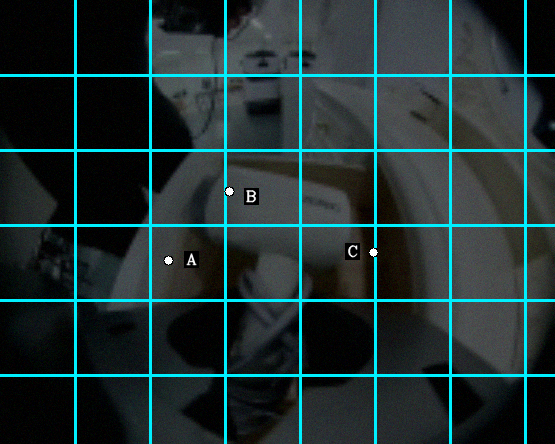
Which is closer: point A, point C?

point A

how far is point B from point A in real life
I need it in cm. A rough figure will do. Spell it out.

nine centimetres

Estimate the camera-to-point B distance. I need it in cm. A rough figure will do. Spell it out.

nine centimetres

